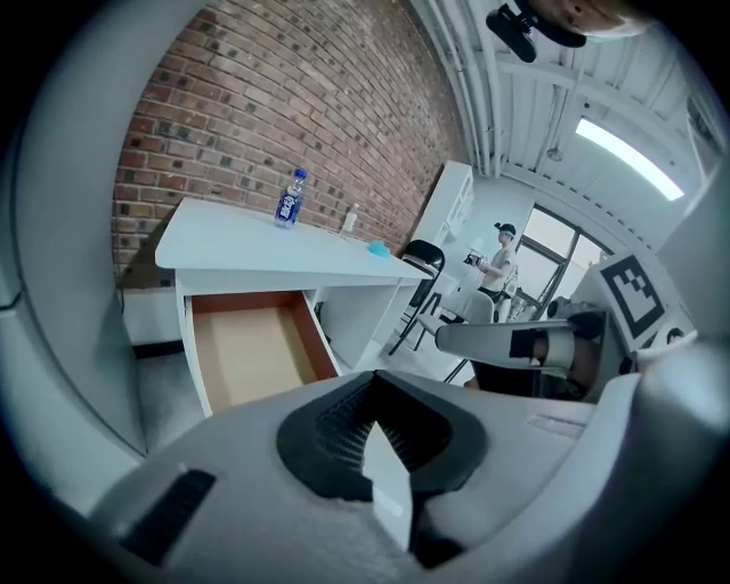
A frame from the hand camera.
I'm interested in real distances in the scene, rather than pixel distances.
| distance between the point at (293, 337) and the point at (284, 181) | 68.3 cm |
| the point at (324, 299)-the point at (503, 219) closer to camera | The point at (324, 299) |
| direct distance the point at (244, 386)–the point at (443, 181) | 207.9 cm |
| depth of the point at (244, 386) | 29.6 cm |
| depth to the point at (485, 167) | 198.8 cm |
